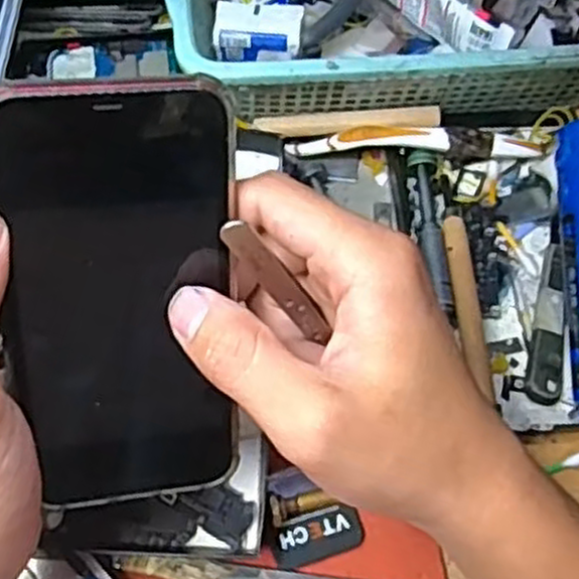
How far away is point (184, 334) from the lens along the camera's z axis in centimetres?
25.4

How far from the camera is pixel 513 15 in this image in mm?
448

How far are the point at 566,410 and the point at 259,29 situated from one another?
0.802ft

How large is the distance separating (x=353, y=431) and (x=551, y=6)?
1.071 feet

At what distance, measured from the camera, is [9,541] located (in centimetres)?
24.3

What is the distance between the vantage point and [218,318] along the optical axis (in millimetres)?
244

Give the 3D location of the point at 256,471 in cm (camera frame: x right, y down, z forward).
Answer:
(-1.4, 7.8, 34.8)

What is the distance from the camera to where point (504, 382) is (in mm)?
388

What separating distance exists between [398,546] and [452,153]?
0.202 meters

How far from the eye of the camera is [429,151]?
42.6cm

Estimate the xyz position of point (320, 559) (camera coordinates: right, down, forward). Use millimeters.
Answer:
(13, 115, 348)

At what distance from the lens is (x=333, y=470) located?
0.234 metres

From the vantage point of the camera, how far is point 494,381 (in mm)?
387

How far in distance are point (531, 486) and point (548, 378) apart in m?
0.129

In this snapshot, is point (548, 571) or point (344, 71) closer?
point (548, 571)

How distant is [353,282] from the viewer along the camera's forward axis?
24.7 centimetres

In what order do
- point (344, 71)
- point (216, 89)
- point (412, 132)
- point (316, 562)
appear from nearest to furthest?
point (216, 89) < point (316, 562) < point (344, 71) < point (412, 132)

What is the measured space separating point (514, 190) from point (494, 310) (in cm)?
7.5

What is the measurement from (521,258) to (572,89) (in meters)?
0.100

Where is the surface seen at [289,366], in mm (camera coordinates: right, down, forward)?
(0, 22, 237)

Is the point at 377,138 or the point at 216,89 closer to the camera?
the point at 216,89

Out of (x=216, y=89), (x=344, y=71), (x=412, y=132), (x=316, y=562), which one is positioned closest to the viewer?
(x=216, y=89)
